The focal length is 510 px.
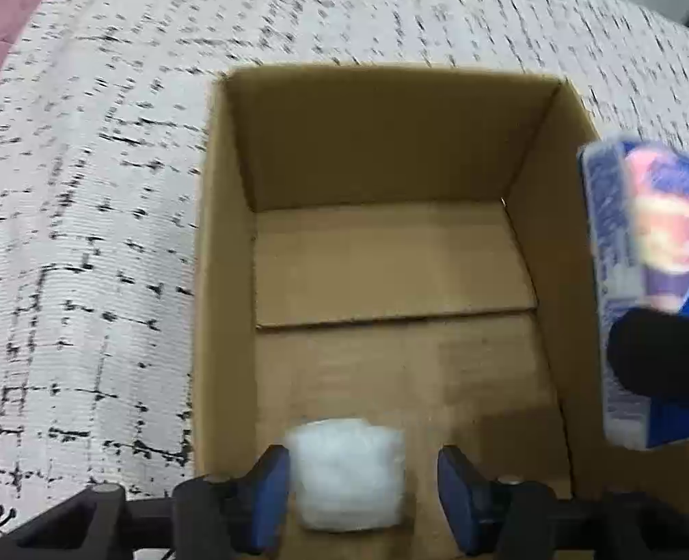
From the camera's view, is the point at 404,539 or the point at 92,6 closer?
the point at 404,539

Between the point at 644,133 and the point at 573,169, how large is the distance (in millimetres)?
254

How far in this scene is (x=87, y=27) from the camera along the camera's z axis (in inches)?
14.12

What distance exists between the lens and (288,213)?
272 mm

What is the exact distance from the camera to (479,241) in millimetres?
268

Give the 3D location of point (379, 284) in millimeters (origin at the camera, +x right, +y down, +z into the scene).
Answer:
(17, 2, 253)

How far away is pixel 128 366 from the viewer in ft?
0.704

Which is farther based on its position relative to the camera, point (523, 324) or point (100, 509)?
point (523, 324)

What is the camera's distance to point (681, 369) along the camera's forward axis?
0.269ft

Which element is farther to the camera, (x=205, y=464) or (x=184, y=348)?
(x=184, y=348)

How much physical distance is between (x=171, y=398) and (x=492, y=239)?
18.3cm

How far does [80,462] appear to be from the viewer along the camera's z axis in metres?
0.185

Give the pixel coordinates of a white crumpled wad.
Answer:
(348, 473)

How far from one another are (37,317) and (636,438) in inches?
9.76

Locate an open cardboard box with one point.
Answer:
(226,261)

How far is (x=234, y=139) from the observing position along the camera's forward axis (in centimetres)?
22.0

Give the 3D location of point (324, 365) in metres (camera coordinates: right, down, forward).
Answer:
(-0.009, 0.040, 0.235)

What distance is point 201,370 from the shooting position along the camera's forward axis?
13.3 cm
